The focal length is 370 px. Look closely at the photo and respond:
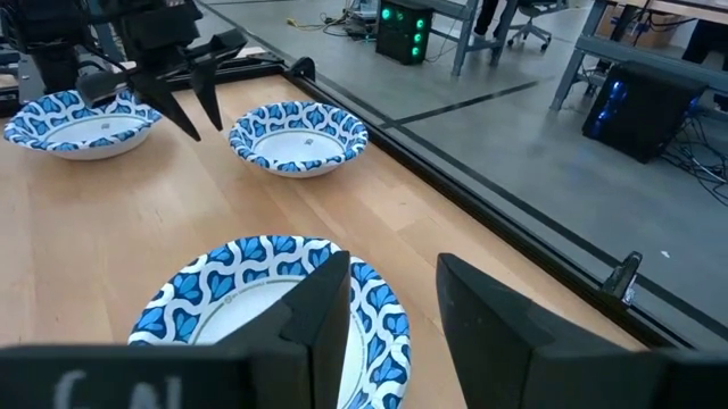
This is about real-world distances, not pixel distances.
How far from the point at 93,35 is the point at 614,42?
290.0 cm

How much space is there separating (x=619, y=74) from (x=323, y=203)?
2602 mm

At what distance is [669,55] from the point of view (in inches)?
96.62

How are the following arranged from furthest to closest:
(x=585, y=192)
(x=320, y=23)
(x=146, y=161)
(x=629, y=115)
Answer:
(x=320, y=23) > (x=629, y=115) > (x=585, y=192) > (x=146, y=161)

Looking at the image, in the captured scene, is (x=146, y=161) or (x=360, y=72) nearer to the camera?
(x=146, y=161)

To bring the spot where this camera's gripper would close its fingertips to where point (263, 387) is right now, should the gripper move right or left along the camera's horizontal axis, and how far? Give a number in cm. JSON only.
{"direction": "left", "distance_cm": 2.0}

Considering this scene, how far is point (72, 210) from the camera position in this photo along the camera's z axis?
1.344ft

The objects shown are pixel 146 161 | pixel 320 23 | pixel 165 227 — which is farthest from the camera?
pixel 320 23

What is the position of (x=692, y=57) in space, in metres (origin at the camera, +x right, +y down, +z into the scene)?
(2.168, -0.953, 2.394)

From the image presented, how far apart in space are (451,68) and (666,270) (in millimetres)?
2403

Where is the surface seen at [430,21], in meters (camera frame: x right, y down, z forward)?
(0.595, -1.563, 3.151)

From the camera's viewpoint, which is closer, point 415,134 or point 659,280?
point 659,280

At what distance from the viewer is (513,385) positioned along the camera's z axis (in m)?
0.064

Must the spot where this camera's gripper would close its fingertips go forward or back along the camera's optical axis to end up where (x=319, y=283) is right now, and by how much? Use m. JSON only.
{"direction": "back", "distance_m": 0.030}

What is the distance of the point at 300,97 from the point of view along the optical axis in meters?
0.685

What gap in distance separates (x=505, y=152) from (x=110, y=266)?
2286 millimetres

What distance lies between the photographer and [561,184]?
6.769 ft

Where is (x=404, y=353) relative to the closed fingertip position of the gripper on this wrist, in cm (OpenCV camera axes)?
(1.8, 8.3, 13.7)

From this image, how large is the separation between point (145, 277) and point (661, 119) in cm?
276.3

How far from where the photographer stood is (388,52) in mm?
3422

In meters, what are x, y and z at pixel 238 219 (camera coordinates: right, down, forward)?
(-0.140, 0.019, 0.418)

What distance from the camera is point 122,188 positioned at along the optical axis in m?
0.448

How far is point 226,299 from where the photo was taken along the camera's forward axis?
0.306 metres

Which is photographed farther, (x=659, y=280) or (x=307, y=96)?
(x=659, y=280)

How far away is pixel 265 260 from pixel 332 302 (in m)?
0.264

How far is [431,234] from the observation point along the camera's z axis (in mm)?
422

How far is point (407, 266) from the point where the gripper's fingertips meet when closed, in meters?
0.280
